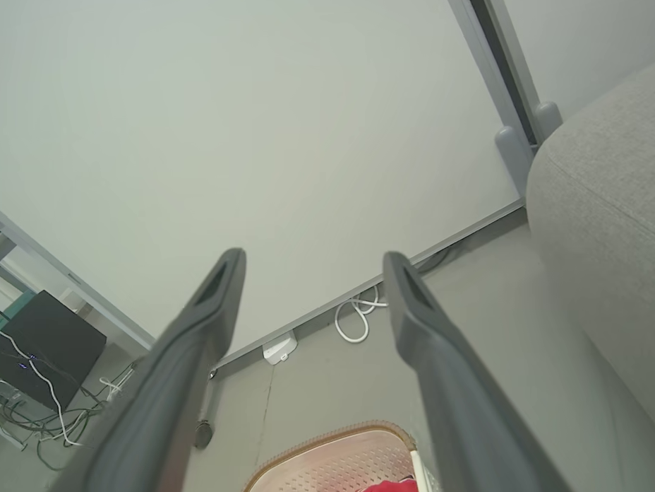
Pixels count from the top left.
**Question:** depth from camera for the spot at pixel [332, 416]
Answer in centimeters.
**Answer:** About 70.3 cm.

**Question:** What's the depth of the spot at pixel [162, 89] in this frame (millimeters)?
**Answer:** About 592 mm.

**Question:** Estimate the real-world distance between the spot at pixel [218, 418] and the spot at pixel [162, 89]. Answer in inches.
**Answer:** About 31.7 in.

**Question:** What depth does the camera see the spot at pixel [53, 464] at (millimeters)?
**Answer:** About 1244 mm.

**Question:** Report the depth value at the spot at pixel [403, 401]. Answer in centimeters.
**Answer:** About 63.8 cm.

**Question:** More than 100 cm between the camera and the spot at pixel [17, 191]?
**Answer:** No.

